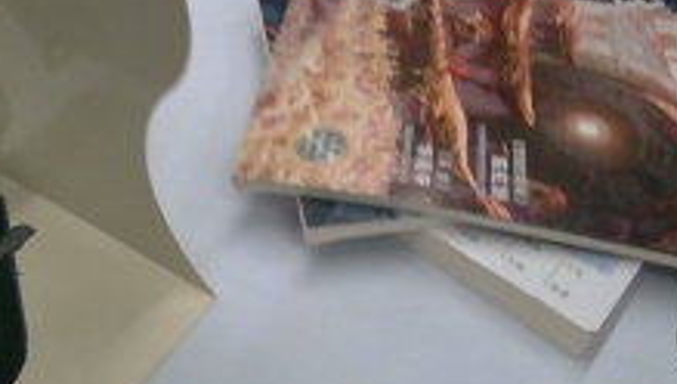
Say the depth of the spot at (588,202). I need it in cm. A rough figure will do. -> 29
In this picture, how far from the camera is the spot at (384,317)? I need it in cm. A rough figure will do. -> 28
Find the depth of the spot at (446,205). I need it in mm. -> 284
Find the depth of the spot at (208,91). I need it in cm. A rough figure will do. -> 37
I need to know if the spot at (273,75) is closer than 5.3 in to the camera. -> no
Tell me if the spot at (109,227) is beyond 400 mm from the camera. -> no
